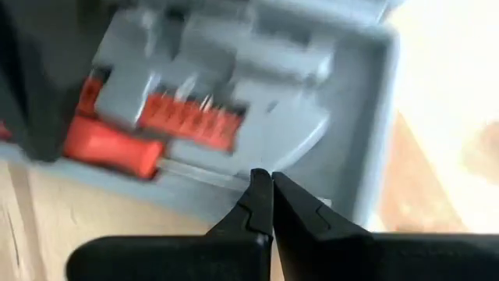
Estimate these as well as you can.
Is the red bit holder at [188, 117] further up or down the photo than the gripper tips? up
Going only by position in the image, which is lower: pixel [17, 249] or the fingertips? pixel [17, 249]
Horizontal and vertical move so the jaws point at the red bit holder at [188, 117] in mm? left: 42 millimetres, up: 21 millimetres
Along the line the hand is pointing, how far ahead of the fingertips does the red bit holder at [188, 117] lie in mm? 29 millimetres
